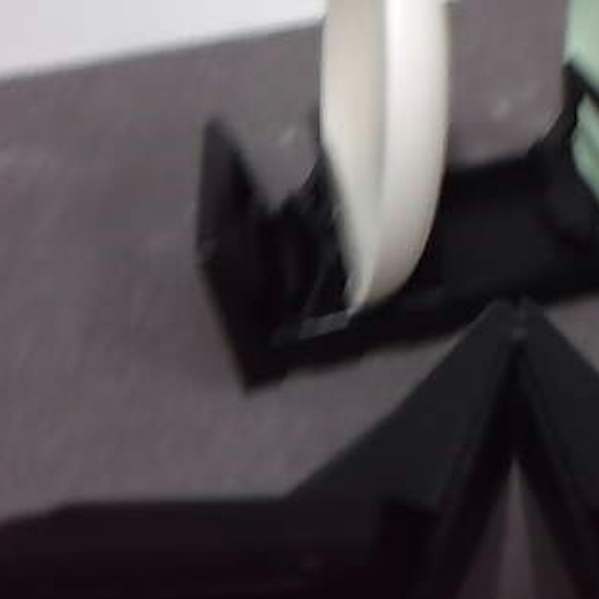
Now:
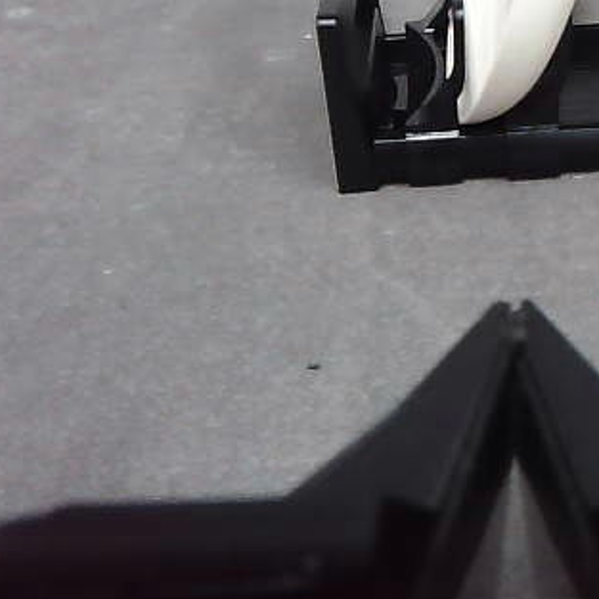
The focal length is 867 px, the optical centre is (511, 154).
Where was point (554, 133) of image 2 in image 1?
[441, 295]
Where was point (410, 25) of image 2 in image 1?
[287, 203]
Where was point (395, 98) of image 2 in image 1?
[285, 283]
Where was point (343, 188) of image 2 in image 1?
[249, 386]
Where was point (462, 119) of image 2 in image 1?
[354, 305]
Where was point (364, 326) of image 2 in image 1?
hidden
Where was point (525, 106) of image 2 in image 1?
[412, 275]
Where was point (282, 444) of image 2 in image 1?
out of view
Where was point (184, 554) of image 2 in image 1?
on the gripper
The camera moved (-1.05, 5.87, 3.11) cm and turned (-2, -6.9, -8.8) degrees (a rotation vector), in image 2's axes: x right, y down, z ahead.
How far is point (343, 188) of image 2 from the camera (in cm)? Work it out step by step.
In image 1: (249, 386)
Lens distortion: small
With the camera's turn undone = (249, 386) rotated by (2, 6.9, 8.8) degrees = (332, 314)
Parallax in y = 314 - 188 = 126 px
Pixels from centre = 314 - 154 = 160 px
Depth = (focal length * move down - pixels from centre * move ahead) / parallax = (867 * 5.87 - 160 * 3.11) / 126 = (5089.29 - 497.6) / 126 = 4591.69 / 126 = 36.4 cm
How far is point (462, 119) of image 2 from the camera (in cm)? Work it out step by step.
In image 1: (354, 305)
Lens distortion: small
With the camera's turn undone = (354, 305) rotated by (2, 6.9, 8.8) degrees = (442, 255)
Parallax in y = 255 - 119 = 136 px
Pixels from centre = 255 - 154 = 101 px
Depth = (focal length * move down - pixels from centre * move ahead) / parallax = (867 * 5.87 - 101 * 3.11) / 136 = (5089.29 - 314.11) / 136 = 4775.18 / 136 = 35.1 cm
